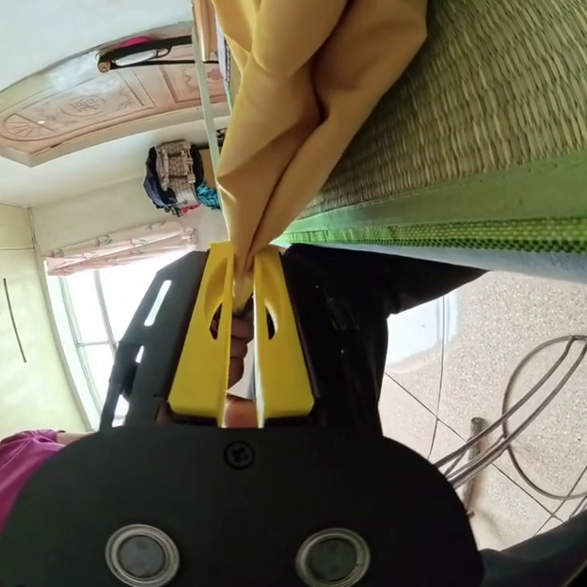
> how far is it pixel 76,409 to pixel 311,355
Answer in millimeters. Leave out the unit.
5014
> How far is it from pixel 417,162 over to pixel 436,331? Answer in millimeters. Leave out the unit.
1034
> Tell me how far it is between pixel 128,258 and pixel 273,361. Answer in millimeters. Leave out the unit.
3480
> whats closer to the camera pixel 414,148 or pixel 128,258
pixel 414,148
